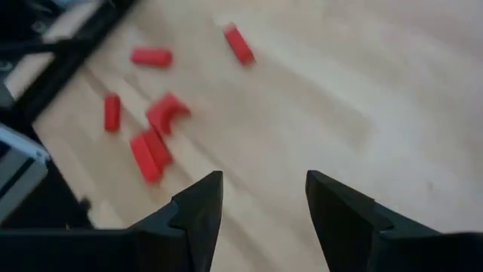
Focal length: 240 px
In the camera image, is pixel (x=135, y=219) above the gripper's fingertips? No.
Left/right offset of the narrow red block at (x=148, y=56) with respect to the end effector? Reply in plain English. Laterally, the narrow red block at (x=148, y=56) lies away from the gripper tips by 19.6 cm to the left.
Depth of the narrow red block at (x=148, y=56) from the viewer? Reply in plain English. The narrow red block at (x=148, y=56) sits 47.2 cm from the camera.
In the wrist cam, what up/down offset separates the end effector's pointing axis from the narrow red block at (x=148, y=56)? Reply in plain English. The vertical component of the narrow red block at (x=148, y=56)'s offset from the gripper axis, in the wrist image, is 3.8 cm up.
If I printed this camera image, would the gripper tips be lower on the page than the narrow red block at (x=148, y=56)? Yes.
